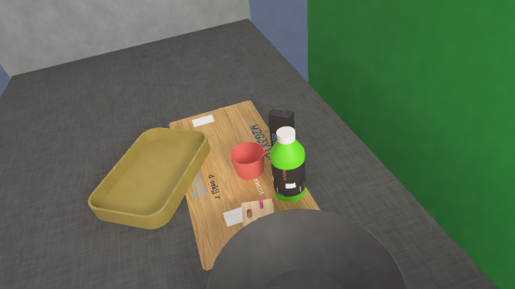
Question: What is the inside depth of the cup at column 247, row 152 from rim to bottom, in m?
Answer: 0.045 m.

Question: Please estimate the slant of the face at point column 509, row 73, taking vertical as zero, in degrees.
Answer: 0°.

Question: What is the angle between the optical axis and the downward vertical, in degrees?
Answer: 52°.

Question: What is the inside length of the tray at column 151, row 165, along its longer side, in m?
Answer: 0.244 m.

